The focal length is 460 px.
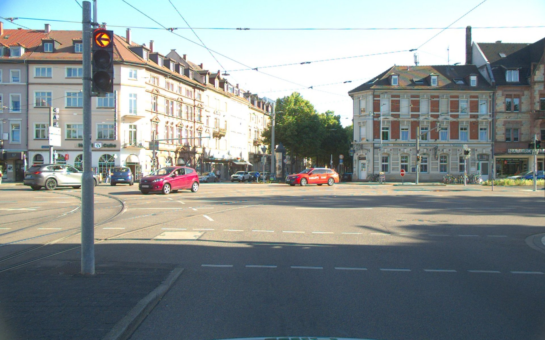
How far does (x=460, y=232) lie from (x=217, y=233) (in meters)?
5.89

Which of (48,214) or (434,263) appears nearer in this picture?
(434,263)

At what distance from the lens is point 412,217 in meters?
14.3

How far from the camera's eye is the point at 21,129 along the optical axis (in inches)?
2243

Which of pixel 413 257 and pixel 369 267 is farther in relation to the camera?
pixel 413 257

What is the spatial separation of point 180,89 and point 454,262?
65.3 m

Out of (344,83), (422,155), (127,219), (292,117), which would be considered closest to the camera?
(127,219)

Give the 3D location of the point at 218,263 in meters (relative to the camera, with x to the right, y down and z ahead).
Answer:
(-0.91, 1.45, 7.22)

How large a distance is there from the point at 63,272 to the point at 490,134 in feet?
198

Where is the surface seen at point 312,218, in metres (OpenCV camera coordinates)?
(1.06, 1.45, 13.62)

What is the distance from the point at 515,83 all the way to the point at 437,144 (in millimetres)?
12476

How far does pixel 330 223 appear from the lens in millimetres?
12446

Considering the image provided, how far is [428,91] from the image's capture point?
5800cm

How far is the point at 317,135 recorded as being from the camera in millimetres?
69409

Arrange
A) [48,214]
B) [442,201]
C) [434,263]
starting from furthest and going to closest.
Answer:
[442,201]
[48,214]
[434,263]

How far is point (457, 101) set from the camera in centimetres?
5816

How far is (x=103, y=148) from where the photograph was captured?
57139mm

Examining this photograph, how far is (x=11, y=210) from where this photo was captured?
49.5 ft

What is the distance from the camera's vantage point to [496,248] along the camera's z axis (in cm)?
912

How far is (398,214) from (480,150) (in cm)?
4832

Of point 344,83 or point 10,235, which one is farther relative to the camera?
point 344,83

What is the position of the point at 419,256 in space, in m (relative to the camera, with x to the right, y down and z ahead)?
(2.51, 1.50, 8.06)

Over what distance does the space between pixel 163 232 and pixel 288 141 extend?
197ft
